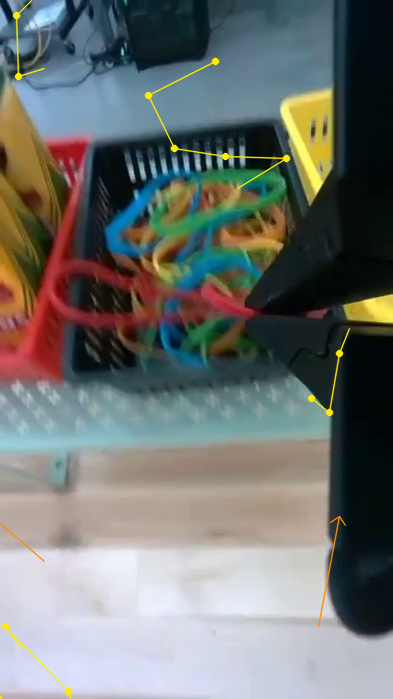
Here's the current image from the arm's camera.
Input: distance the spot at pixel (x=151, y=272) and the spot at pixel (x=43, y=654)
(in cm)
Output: 28.9 cm
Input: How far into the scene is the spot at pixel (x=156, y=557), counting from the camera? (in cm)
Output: 27.7 cm
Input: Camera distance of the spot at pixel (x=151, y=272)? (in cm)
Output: 18.9 cm
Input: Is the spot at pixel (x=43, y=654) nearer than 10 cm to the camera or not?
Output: Nope
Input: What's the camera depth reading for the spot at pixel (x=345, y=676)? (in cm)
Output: 23.0 cm
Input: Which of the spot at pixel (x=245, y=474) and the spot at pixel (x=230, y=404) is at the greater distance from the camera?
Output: The spot at pixel (x=245, y=474)
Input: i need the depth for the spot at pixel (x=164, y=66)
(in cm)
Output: 238.3 cm
